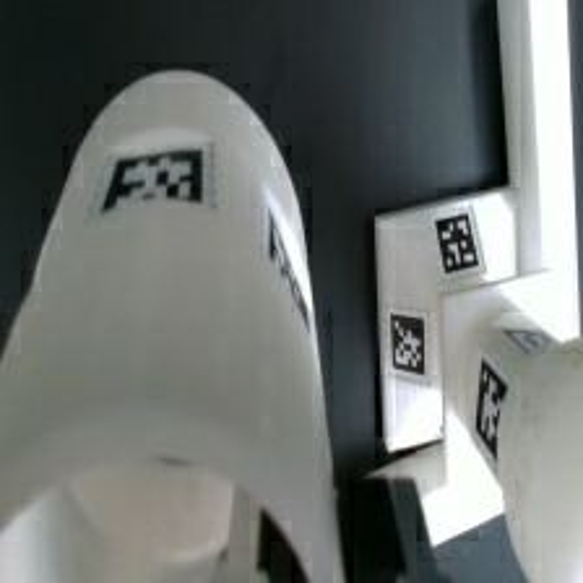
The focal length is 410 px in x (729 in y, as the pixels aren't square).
Which is further into the scene, the bulb at 534,391 or pixel 493,451? -> pixel 493,451
At what distance from the camera does pixel 308,219 appear? -> 25.1 cm
Distance from pixel 152,32 to the bulb at 534,391? -> 21.1 cm
Find the depth of pixel 409,188. -> 25.5 cm
